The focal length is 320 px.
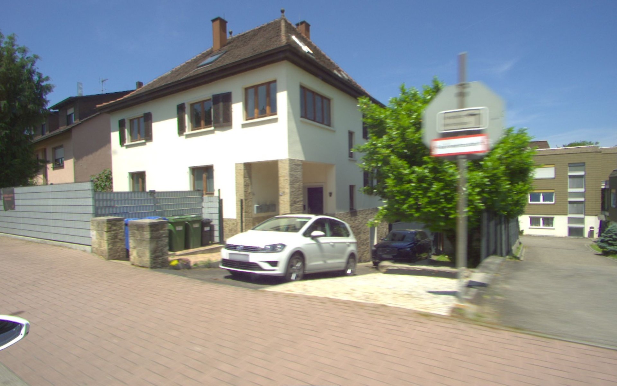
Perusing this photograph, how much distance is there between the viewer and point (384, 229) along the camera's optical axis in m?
19.2

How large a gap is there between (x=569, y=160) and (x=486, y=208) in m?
37.4

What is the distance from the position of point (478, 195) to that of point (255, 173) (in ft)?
26.7

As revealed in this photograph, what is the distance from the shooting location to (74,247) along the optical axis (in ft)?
28.5

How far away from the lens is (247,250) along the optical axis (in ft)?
20.5

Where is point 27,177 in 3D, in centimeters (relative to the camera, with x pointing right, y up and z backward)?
(-1160, 87, -1302)

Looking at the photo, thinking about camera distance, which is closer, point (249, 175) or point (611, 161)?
point (249, 175)

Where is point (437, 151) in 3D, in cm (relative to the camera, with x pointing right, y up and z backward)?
(162, 57, -396)

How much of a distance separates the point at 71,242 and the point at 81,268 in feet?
11.0

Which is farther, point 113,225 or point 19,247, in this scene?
point 19,247

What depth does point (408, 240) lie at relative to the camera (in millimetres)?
15424

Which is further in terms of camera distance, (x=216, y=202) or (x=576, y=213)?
(x=576, y=213)

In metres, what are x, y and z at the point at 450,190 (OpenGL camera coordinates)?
(3.65, 0.22, -8.16)

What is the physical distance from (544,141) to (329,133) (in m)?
40.3

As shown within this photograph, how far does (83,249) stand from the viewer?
827 cm

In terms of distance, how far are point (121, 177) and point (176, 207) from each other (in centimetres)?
842

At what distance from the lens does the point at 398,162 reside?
849cm

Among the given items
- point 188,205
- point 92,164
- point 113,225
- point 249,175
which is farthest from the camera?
point 92,164

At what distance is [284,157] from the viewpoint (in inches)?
439

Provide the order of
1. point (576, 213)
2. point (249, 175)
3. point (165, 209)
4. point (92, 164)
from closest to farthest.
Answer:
point (165, 209) < point (249, 175) < point (92, 164) < point (576, 213)

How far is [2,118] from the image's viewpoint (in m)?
11.4

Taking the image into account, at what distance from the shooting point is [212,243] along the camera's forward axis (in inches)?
463

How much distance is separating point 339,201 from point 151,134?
9.66m
